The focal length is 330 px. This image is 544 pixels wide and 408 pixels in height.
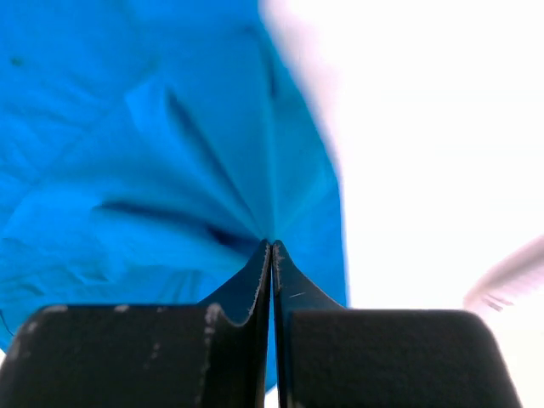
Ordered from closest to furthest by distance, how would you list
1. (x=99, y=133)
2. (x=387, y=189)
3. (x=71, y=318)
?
(x=71, y=318) → (x=99, y=133) → (x=387, y=189)

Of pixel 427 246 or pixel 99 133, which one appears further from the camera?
pixel 427 246

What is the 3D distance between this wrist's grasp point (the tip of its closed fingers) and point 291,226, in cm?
13.6

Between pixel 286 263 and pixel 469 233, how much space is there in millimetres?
292

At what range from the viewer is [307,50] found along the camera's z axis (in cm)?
24.8

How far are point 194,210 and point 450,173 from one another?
0.234 m

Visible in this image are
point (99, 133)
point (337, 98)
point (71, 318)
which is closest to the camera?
point (71, 318)

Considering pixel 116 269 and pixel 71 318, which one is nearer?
pixel 71 318

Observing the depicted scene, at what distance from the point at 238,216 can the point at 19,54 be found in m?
0.181

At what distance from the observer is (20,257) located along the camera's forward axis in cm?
25.4

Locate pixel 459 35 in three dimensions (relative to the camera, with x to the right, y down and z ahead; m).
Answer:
(0.149, -0.139, 0.267)

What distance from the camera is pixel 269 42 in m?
0.238

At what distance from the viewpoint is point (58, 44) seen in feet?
0.708

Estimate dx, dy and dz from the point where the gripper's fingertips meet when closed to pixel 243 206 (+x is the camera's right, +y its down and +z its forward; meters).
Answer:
(-0.025, -0.017, 0.116)

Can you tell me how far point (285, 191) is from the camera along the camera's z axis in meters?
0.271

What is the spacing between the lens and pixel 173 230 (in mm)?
261

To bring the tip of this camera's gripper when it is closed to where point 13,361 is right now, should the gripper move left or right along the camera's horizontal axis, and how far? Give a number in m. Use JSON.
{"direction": "left", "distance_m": 0.025}

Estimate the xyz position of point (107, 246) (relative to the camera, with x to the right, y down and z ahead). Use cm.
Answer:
(-13.4, 3.2, 26.2)

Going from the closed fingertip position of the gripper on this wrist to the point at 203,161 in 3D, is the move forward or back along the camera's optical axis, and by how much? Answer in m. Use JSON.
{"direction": "forward", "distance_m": 0.100}

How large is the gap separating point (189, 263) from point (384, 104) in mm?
207

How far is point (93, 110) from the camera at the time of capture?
0.233 metres

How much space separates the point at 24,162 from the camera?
23.5cm

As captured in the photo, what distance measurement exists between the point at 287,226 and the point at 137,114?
0.145m

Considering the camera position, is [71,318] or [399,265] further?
[399,265]

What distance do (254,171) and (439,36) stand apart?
0.605 ft

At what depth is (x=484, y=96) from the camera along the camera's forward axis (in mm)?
288

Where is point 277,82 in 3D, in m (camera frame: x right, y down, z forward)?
(0.001, -0.092, 0.248)
